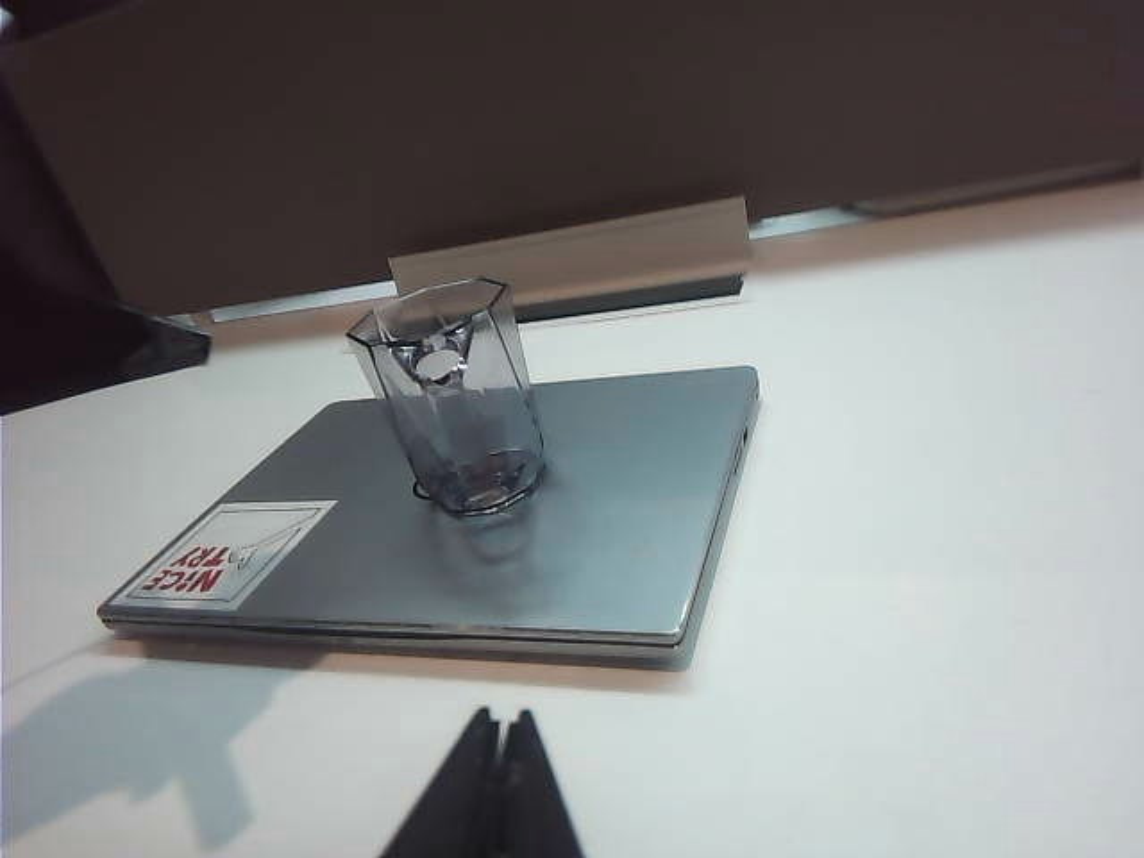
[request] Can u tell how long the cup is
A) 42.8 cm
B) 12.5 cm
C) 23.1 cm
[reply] B
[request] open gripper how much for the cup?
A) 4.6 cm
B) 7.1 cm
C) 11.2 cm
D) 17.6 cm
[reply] B
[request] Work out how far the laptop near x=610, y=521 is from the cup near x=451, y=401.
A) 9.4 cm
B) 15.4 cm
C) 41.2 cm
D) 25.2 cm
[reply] A
